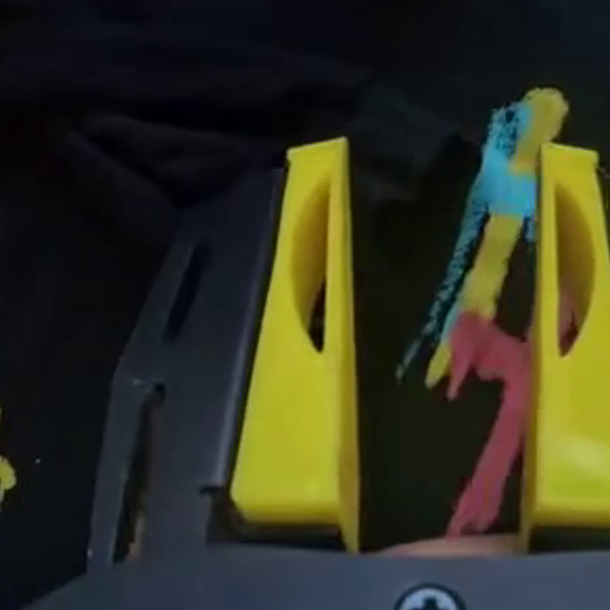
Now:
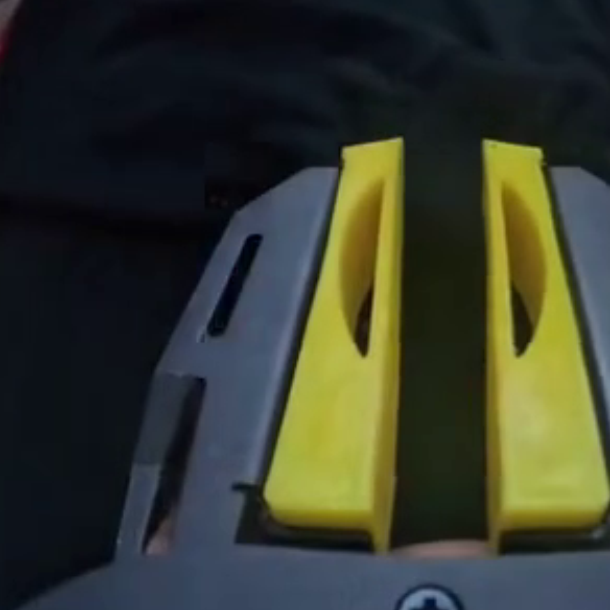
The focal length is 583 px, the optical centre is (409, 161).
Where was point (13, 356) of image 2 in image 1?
[83, 451]
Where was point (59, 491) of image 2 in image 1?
out of view
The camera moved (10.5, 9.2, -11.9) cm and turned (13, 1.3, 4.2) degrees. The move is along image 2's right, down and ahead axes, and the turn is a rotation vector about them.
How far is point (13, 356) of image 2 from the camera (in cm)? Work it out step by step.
Match in image 1: (83, 451)
Lens distortion: too large to triangulate
Depth by eye: about 33.9 cm
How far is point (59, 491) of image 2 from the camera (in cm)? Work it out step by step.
Match in image 1: out of view, so can't triangulate
Depth by eye: about 27.9 cm
